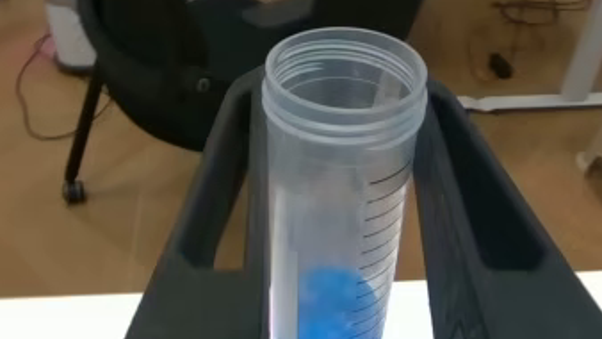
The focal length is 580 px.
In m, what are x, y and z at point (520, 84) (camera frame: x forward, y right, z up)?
(1.895, 0.726, 0.282)

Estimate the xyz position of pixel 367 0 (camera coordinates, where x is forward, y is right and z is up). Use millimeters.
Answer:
(817, 97, 244)

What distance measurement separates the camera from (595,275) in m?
0.402

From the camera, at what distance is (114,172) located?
1511 mm

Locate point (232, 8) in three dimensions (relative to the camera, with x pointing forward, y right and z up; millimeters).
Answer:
(1248, -152, 358)

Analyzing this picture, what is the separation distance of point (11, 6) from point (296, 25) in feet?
6.149

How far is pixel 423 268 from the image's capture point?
129.6cm

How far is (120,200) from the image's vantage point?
1.432m

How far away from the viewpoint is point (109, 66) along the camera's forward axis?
1.000 meters

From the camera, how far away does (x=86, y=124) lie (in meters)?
1.329

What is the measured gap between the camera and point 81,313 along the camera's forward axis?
14.40 inches

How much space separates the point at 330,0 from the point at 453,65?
1.300 m

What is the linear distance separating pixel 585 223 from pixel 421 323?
1.225 meters

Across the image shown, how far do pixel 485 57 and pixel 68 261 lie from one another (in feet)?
4.927

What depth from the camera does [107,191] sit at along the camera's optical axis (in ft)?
4.784

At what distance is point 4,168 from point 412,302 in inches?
55.96

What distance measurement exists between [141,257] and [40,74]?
902 mm

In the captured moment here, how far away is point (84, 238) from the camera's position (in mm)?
1338
